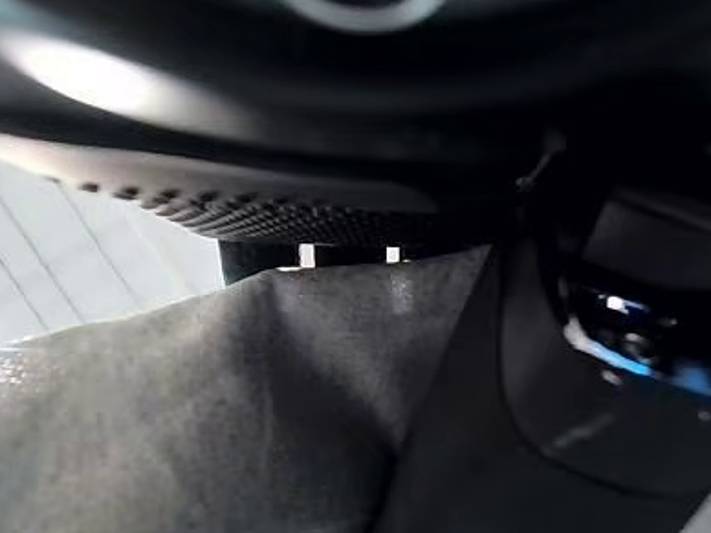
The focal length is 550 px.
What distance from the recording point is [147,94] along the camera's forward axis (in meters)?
0.061

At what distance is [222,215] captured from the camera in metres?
0.082

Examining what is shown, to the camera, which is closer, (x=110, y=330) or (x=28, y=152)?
(x=28, y=152)

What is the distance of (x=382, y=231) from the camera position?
3.16 inches

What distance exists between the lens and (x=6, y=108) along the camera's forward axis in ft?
0.211

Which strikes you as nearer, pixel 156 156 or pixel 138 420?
pixel 156 156

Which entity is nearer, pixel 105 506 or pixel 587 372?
pixel 587 372

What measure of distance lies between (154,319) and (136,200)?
0.025 meters

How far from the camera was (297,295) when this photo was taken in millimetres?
86

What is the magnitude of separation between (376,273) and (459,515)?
0.119ft

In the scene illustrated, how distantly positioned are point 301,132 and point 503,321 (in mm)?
30

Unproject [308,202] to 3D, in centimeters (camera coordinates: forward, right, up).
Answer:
(7.4, -0.6, 0.8)

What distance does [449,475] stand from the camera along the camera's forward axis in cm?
6.7

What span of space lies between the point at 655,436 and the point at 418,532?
3.4 centimetres

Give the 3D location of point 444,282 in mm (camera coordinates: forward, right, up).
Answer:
(82, 13, -2)

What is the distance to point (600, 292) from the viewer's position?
5.8cm

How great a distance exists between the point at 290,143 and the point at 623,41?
1.35 inches

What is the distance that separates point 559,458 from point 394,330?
0.032 m

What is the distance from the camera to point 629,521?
0.058 metres

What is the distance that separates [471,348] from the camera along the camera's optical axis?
6.6cm

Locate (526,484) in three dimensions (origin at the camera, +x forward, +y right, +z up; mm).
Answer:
(60, 20, -25)
